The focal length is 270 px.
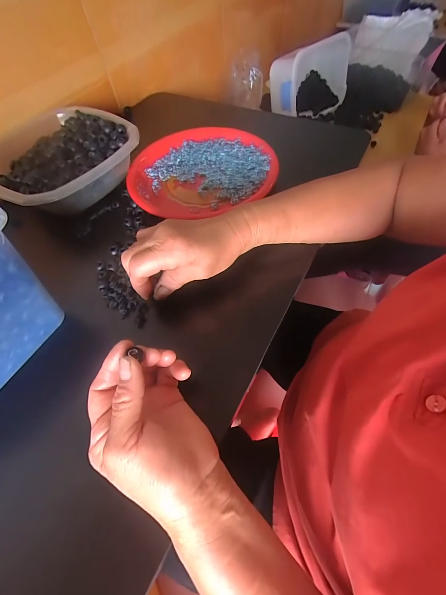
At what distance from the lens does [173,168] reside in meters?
0.454

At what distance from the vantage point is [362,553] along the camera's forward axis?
0.586ft

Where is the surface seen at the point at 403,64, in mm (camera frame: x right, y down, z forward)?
(676, -873, 1013)

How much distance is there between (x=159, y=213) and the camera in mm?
377

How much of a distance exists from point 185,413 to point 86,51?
619mm

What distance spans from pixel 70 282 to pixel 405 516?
1.746 ft

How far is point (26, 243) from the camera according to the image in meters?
0.438

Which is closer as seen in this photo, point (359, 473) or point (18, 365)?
point (359, 473)

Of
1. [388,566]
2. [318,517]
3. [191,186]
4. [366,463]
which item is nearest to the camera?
[388,566]

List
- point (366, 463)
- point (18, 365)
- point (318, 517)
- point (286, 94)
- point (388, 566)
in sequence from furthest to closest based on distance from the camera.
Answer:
point (286, 94) > point (18, 365) > point (318, 517) > point (366, 463) > point (388, 566)

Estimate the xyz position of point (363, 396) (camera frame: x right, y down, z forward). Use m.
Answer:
(0.116, 0.082, 0.224)

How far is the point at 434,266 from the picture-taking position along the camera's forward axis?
25.1 centimetres

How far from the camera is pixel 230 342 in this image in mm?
406

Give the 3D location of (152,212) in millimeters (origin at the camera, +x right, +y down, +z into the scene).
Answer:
(-97, -119, 375)

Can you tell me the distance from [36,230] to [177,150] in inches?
10.53

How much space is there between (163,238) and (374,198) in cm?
24.6

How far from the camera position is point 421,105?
0.872 m

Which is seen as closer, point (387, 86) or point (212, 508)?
point (212, 508)

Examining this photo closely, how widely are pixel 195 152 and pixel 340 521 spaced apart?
510mm

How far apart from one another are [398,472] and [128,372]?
194mm

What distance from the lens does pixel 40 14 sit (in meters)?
0.446

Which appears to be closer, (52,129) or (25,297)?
(25,297)

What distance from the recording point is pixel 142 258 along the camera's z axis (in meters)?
0.255
